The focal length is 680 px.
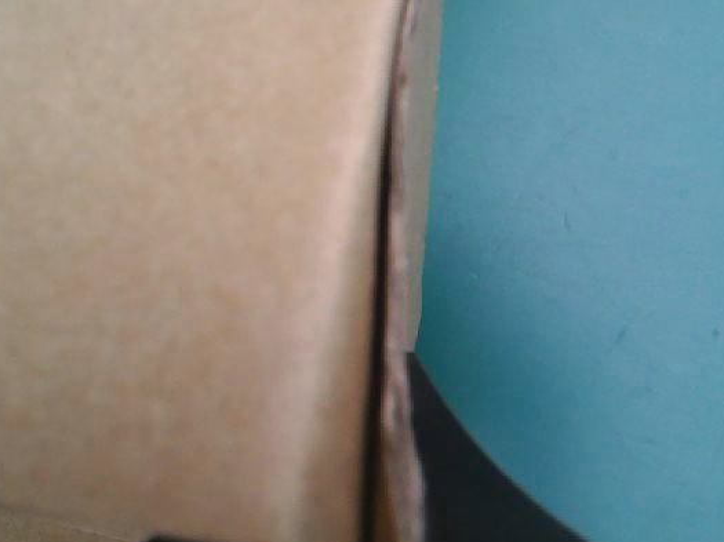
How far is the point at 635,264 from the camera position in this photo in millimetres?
303

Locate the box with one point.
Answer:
(152,197)

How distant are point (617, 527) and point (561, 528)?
0.833 ft

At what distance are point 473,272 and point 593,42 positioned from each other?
12.1cm

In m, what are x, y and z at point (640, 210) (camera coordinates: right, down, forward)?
(0.123, -0.027, 0.303)

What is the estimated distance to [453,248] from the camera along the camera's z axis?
31.9 cm

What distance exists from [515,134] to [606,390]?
121 mm

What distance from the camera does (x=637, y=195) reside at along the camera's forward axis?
0.997 feet

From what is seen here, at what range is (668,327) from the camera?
0.977 feet

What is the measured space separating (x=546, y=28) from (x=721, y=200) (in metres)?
0.110

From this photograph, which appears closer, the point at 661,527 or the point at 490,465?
the point at 490,465

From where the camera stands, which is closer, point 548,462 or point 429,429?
point 429,429

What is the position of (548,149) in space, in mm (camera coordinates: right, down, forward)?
(86, -56, 313)

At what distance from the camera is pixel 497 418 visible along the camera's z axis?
1.017ft

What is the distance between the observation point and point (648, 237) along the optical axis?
0.991ft

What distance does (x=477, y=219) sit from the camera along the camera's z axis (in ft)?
1.043

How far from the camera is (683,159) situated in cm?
30.1
